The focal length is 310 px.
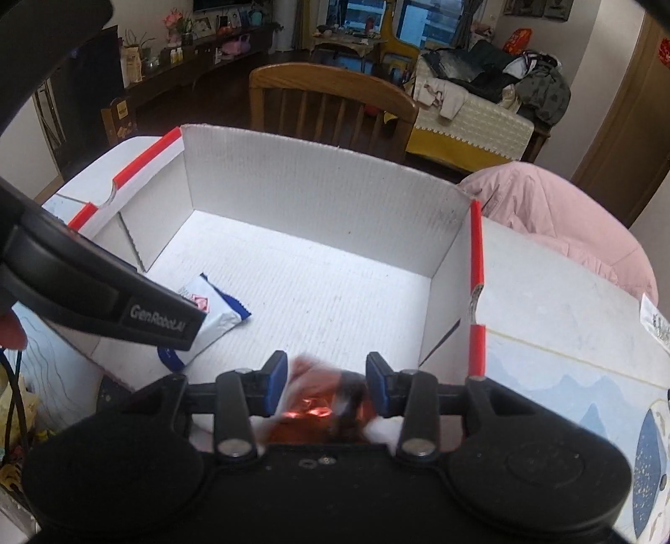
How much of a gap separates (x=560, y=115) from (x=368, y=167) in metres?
1.801

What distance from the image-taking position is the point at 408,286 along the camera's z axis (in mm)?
298

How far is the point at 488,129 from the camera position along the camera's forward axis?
1.385m

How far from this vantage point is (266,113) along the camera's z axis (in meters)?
0.778

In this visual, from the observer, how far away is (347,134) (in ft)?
2.661

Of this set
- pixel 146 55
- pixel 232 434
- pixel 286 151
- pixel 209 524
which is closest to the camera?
pixel 209 524

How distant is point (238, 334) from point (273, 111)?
0.770m

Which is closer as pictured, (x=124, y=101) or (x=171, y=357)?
(x=171, y=357)

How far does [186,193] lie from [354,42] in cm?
318.0

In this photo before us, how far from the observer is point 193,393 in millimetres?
82

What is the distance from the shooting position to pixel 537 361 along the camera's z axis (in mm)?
266

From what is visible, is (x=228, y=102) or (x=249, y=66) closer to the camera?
(x=228, y=102)

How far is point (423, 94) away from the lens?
1.353m

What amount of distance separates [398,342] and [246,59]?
13.995ft

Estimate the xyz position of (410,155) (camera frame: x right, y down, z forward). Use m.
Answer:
(0.489, -0.782, 1.711)

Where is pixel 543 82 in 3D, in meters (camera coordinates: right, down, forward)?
(1.176, -1.112, 1.120)

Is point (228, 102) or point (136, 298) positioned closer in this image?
point (136, 298)

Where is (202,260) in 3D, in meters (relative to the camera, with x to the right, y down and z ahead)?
(-0.123, -0.024, 0.288)

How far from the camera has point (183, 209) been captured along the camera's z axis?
303 millimetres

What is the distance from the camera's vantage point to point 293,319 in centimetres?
26.3

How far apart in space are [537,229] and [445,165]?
4.296ft

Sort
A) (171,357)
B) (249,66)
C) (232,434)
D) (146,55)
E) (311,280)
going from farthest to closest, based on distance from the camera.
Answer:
1. (249,66)
2. (146,55)
3. (311,280)
4. (171,357)
5. (232,434)

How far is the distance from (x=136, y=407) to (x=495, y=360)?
0.952 feet
